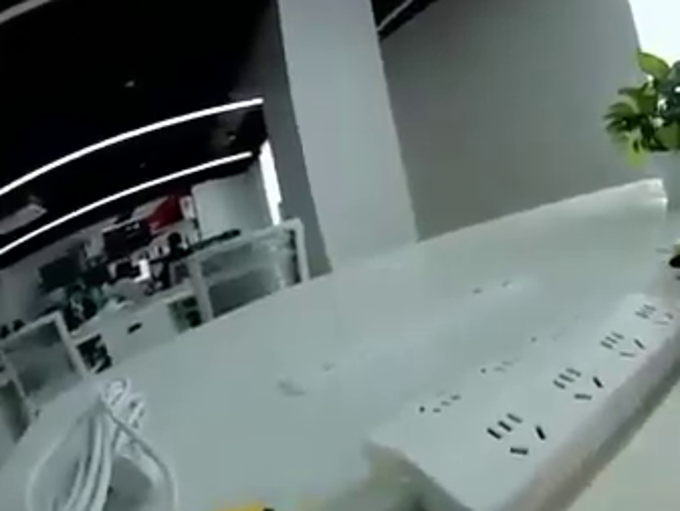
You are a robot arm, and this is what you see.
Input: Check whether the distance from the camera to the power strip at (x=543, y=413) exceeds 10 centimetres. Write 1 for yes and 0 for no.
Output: 1
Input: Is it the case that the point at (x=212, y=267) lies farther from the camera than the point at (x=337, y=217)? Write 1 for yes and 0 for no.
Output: 0
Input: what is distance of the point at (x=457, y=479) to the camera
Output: 14 centimetres
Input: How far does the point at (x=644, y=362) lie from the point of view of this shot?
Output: 17 centimetres
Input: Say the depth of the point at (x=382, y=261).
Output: 90 centimetres
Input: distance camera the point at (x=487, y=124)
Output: 295 centimetres
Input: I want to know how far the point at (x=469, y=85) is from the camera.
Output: 301 centimetres
